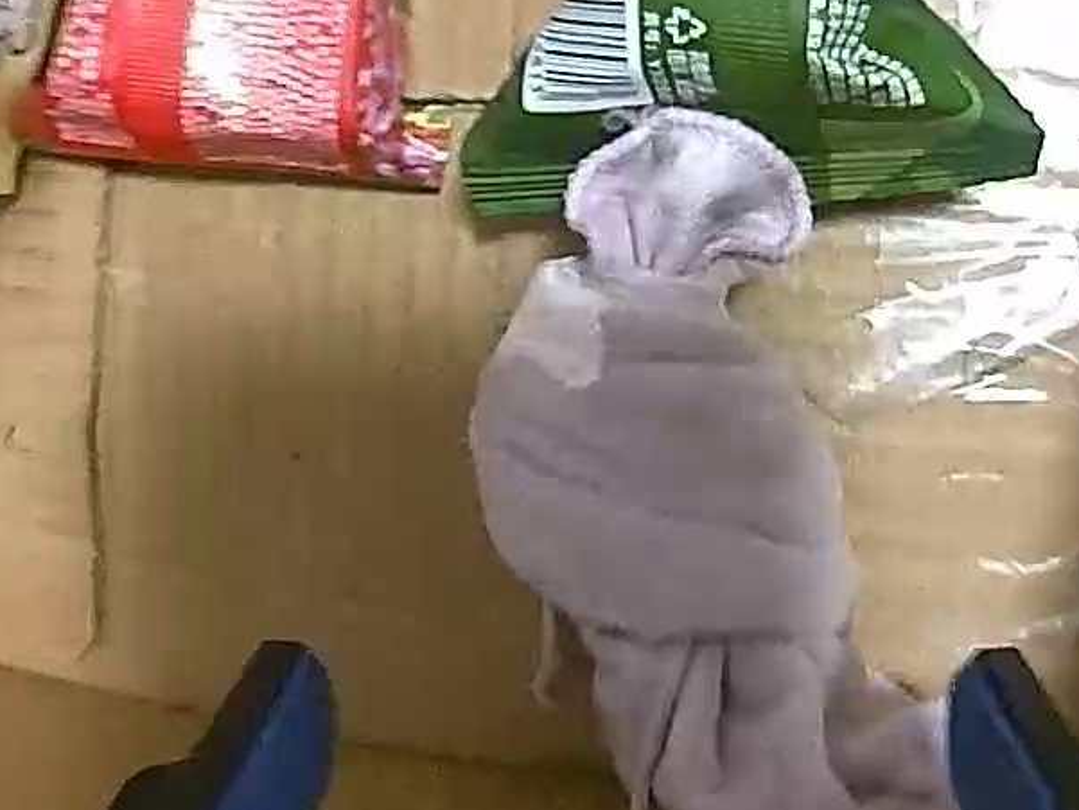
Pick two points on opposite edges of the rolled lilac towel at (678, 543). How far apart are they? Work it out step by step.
Real span ≈ 4.5 cm
Edges: (522, 585), (843, 500)
Apparent span = sqrt((843 - 522)^2 + (585 - 500)^2) = 332 px
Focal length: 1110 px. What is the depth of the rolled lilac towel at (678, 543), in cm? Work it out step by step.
Depth = focal length * real span / apparent span = 1110 * 4.5 / 332 = 15.0 cm
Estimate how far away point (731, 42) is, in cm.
13.2
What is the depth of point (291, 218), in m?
0.19
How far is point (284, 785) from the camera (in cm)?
9.3
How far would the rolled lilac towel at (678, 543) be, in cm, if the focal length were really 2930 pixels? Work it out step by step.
Depth = focal length * real span / apparent span = 2930 * 4.5 / 332 = 39.7 cm
